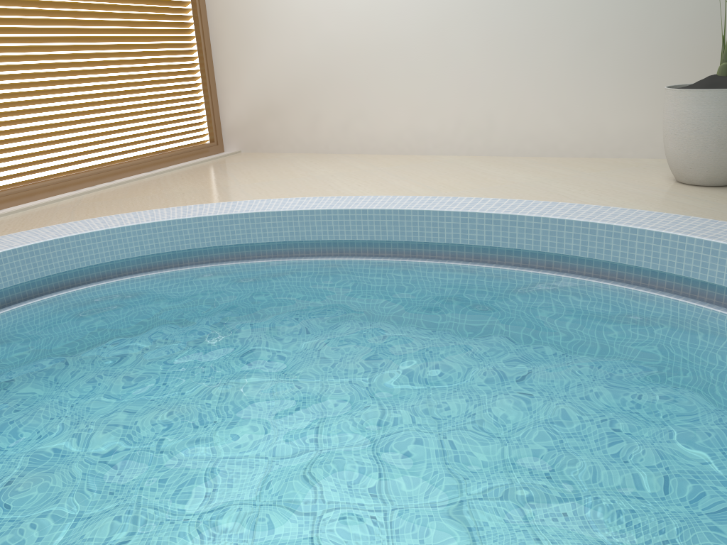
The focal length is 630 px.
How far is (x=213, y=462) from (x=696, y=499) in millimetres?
1459

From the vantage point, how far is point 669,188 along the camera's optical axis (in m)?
4.27

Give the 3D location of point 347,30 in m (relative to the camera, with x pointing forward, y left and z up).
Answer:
(6.11, 0.16, 2.35)

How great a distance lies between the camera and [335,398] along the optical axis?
2401 millimetres

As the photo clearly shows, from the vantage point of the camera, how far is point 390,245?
402cm

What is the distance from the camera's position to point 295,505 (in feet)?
6.04

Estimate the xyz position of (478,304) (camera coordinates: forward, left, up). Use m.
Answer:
(3.20, -0.58, -0.16)

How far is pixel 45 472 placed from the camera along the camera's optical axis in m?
2.06

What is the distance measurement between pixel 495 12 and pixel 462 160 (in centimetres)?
130

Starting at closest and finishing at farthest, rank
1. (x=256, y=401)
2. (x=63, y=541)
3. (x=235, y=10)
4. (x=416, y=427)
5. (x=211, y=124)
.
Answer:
1. (x=63, y=541)
2. (x=416, y=427)
3. (x=256, y=401)
4. (x=235, y=10)
5. (x=211, y=124)

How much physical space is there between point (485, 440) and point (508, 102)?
14.0 feet

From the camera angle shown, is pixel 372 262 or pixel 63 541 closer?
pixel 63 541

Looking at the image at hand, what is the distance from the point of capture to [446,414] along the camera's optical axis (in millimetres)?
2256

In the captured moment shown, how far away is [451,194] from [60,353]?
2.72 m

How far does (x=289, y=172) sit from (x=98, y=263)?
7.56 feet

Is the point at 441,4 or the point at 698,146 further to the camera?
the point at 441,4

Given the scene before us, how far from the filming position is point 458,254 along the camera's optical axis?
388 cm

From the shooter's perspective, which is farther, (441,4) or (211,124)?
(211,124)

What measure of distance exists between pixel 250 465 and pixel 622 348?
5.29 ft

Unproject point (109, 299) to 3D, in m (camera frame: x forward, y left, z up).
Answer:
(3.56, 1.44, -0.15)

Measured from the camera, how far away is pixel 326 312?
126 inches

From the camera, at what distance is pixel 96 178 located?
18.4 ft

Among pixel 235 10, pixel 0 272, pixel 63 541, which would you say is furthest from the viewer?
pixel 235 10
